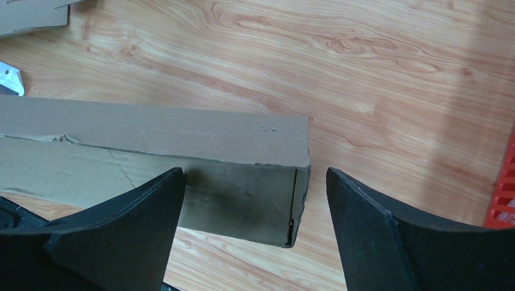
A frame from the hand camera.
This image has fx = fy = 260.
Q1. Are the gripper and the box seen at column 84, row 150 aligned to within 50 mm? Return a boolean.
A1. false

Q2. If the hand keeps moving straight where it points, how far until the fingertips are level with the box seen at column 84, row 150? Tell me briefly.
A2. Around 8 mm to go.

